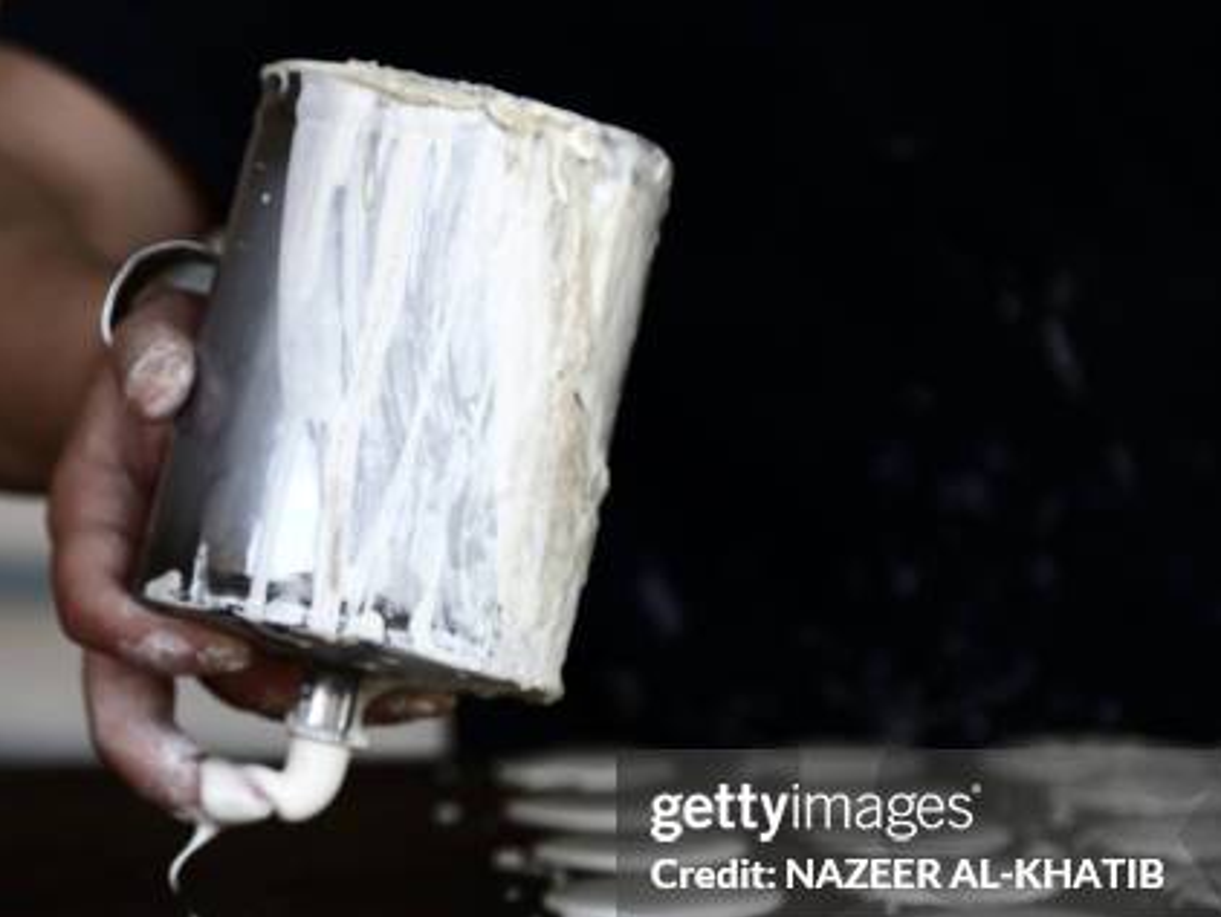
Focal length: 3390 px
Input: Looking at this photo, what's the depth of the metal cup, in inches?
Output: 31
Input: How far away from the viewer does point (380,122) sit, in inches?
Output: 31
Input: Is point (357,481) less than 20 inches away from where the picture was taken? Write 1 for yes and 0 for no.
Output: 0
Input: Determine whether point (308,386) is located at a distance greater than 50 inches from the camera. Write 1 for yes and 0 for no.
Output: 0
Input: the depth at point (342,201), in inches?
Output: 31
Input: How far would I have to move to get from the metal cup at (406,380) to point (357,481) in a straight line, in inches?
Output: 1
